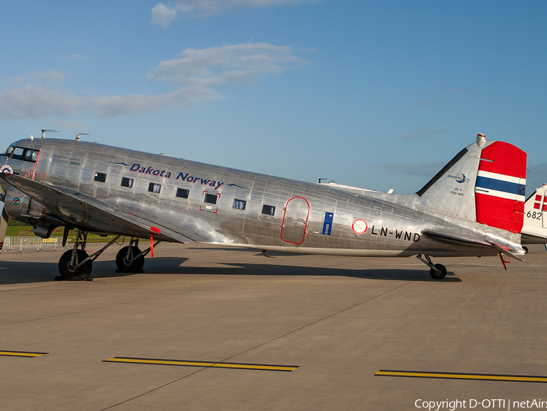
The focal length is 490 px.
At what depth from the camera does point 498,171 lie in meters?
18.1

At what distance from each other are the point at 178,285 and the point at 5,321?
750cm

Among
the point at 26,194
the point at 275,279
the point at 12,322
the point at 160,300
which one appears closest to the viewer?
the point at 12,322

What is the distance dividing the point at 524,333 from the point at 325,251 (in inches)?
377

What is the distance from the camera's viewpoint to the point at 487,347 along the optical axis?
8.33m

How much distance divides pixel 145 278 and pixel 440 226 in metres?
11.9

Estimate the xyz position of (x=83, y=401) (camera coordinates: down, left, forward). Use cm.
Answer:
(225, 219, 564)

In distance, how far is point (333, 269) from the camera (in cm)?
2539

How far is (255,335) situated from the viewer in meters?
9.34

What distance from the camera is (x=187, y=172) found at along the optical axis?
1971 centimetres

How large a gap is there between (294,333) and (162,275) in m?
13.3

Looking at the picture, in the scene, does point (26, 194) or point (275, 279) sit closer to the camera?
point (26, 194)

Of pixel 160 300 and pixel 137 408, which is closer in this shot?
pixel 137 408

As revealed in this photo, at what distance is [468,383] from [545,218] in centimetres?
3126

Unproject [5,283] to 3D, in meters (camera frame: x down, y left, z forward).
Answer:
(2.92, 9.98, 18.28)

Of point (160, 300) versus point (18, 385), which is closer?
point (18, 385)

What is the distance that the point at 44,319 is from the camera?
35.6 ft

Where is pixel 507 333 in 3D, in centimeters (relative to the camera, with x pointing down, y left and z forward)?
(248, -453, 949)

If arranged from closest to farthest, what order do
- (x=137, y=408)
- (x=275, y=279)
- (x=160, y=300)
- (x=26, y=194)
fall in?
(x=137, y=408), (x=160, y=300), (x=26, y=194), (x=275, y=279)

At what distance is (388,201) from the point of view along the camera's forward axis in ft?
62.8

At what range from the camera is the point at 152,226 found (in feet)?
60.7

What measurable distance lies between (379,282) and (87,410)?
14.8 m

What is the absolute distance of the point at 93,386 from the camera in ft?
20.3
